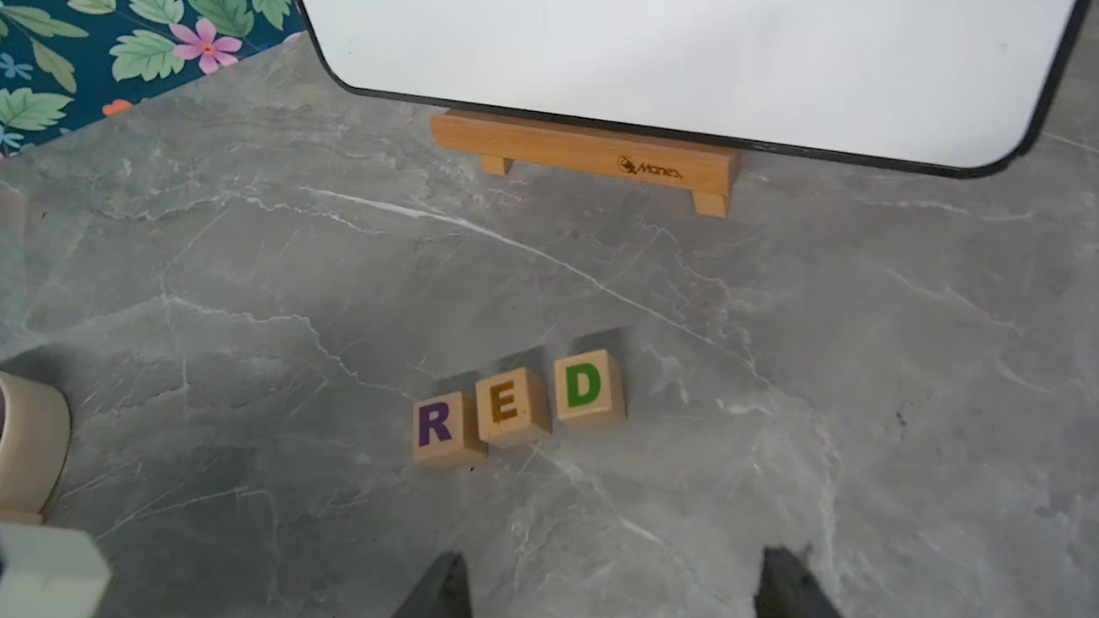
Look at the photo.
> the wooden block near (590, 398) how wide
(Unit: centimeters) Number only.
3.6
